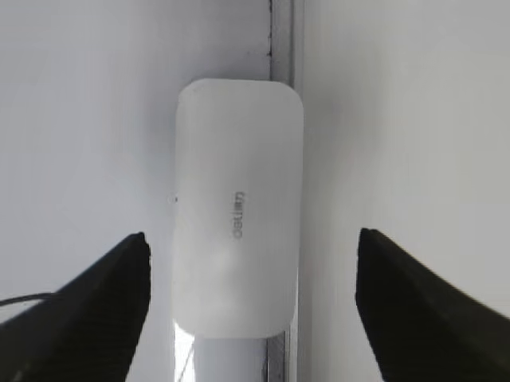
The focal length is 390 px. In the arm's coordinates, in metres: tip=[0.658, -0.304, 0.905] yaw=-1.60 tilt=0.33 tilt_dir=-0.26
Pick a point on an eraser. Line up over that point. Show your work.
Eraser: pixel (237, 218)
Spot straight below the gripper: (238, 211)
Gap right in the image ~ -0.001 m
Gap up in the image ~ -0.004 m
Image right, in the arm's axes = (cos(yaw), sin(yaw)) = (cos(-1.60), sin(-1.60)) = (-0.029, -1.000)
Image up, in the arm's axes = (-sin(yaw), cos(yaw)) = (1.000, -0.029)
Move = gap right * image right + gap up * image up = -0.001 * (-0.029, -1.000) + (-0.004) * (1.000, -0.029) = (-0.004, 0.001) m
Goal = tip + move = (0.658, -0.304) + (-0.004, 0.001) = (0.654, -0.303) m
Distance to move = sqrt((-0.004)**2 + 0.001**2) = 0.004 m
Lined up before the move (within 0.02 m)? 0.004 < 0.02, so yes
